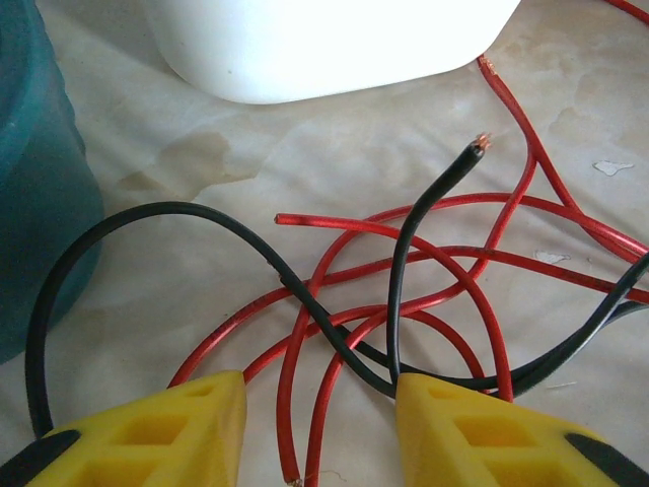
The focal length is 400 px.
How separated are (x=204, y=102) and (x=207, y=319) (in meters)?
0.08

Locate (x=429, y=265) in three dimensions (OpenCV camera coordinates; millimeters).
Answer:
(36, 6, 130)

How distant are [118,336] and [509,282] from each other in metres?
0.12

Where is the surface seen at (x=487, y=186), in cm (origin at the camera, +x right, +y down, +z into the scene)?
(6.2, -2.2, 14.5)

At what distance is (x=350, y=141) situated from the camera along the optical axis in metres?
0.15

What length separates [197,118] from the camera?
148 mm

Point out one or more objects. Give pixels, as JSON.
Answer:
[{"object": "black cable", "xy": [334, 339]}]

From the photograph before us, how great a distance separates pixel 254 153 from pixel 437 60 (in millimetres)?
77

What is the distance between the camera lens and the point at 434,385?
0.08 meters

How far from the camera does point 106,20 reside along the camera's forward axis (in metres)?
0.17

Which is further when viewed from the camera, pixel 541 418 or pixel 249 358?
pixel 249 358

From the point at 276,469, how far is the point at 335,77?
0.406 feet

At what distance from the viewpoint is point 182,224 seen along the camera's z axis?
0.424 feet

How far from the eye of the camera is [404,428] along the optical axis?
0.286 feet

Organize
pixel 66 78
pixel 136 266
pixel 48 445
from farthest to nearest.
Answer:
pixel 66 78
pixel 136 266
pixel 48 445

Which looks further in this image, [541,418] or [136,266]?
[136,266]

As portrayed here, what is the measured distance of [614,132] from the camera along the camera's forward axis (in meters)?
0.16

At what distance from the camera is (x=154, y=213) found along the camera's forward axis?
127 millimetres
